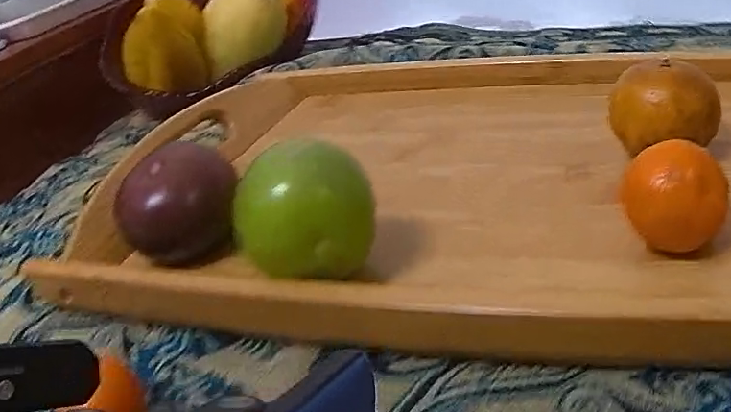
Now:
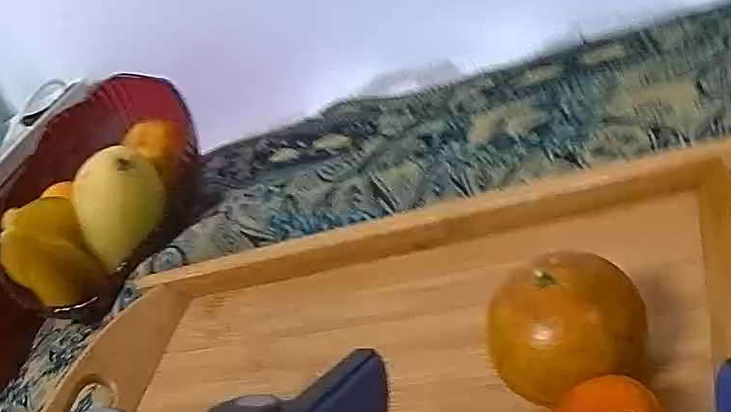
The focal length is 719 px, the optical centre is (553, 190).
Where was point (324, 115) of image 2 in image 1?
[418, 28]
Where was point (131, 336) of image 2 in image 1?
[254, 100]
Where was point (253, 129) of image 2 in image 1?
[344, 34]
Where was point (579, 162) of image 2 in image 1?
hidden
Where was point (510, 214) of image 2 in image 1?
[604, 69]
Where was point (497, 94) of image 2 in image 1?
[576, 36]
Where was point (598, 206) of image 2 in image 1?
hidden
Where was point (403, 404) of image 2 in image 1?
[514, 149]
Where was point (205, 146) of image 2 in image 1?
hidden
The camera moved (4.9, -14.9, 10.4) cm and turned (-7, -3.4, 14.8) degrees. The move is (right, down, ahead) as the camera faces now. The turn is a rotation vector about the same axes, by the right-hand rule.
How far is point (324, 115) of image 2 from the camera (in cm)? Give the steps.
In image 1: (418, 28)
Lens distortion: too large to triangulate
Depth ≈ 57.9 cm
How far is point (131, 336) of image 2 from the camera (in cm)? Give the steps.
In image 1: (254, 100)
Lens distortion: too large to triangulate
Depth ≈ 35.3 cm
